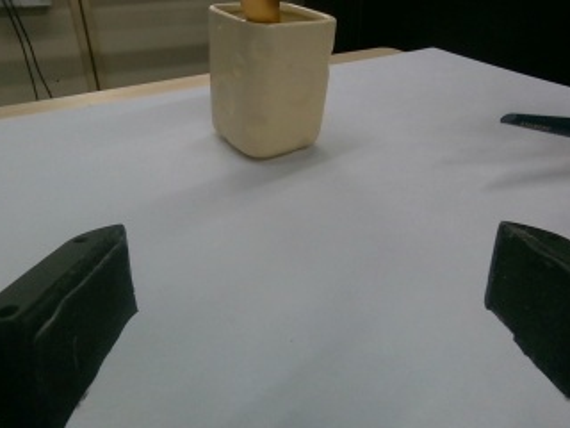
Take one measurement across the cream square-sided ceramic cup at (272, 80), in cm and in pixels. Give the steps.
True span ≈ 9.5 cm
Edges: (211, 80), (326, 80)
Span in pixels = 326 − 211 = 115 px
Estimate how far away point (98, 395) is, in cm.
16.4
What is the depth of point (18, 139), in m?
0.338
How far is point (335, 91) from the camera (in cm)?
48.2
